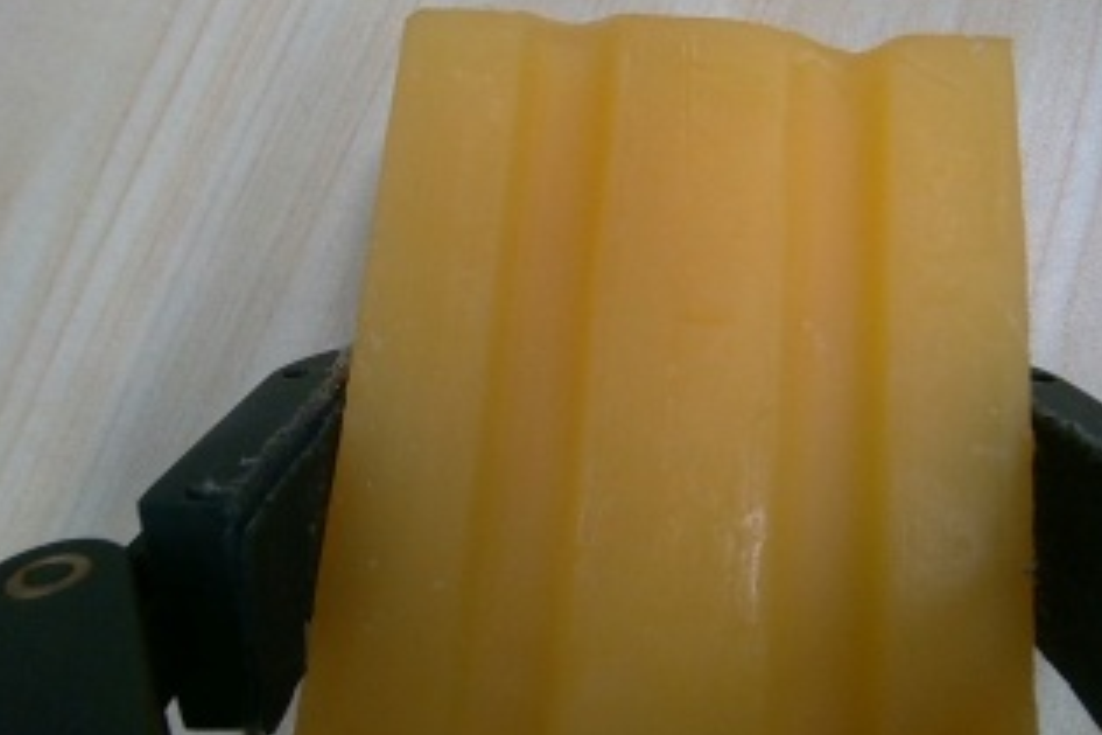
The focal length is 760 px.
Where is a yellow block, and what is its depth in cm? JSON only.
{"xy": [676, 547], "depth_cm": 7.0}
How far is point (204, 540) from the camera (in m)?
0.062
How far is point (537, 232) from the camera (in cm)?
7.8
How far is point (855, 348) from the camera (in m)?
0.074
